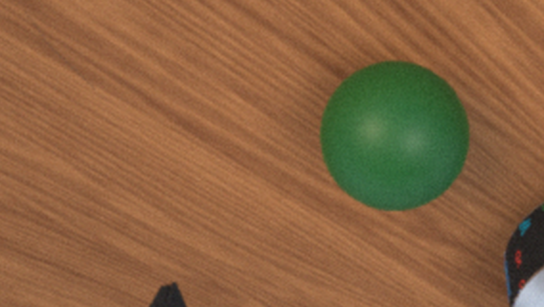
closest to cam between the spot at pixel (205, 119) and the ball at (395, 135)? That's the ball at (395, 135).
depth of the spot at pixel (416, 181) It's about 0.150 m away.
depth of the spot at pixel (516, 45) The spot at pixel (516, 45) sits about 0.164 m away.
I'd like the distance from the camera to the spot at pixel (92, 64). Estimated at 0.200 m.
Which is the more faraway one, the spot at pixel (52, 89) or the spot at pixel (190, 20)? The spot at pixel (52, 89) sits farther back.
